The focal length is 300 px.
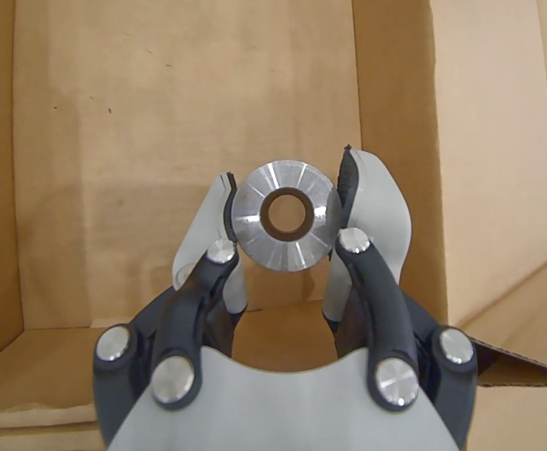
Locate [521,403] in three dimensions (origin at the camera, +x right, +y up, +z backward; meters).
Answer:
(0.154, -0.113, -0.181)

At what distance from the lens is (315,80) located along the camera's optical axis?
180 millimetres

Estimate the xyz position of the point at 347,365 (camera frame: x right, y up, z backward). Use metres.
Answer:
(0.015, -0.029, -0.065)

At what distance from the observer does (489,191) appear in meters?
0.152

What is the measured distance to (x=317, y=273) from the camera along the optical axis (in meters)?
0.197

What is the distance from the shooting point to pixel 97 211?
17.5 centimetres

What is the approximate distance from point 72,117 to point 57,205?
0.049 metres

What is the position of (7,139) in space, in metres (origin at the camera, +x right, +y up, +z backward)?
(-0.143, 0.045, -0.160)

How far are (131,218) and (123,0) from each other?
0.418 feet

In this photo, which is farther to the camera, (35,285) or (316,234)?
(35,285)

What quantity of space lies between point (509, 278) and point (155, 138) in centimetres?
22.8

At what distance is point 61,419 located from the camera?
0.122 m

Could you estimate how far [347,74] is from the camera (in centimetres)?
18.1

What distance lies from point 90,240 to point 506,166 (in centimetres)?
24.8

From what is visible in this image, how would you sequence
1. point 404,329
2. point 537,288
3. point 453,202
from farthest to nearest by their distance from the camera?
point 537,288 → point 453,202 → point 404,329

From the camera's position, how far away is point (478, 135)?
14.3cm

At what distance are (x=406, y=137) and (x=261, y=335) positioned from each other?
0.128 meters

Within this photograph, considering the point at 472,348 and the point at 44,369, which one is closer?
the point at 472,348

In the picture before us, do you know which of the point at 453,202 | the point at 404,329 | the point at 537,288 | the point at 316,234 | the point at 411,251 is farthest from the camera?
the point at 537,288

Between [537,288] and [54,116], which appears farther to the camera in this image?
[537,288]

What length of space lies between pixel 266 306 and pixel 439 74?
161 millimetres

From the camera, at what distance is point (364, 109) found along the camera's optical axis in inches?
7.07

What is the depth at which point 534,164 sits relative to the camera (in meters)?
0.196
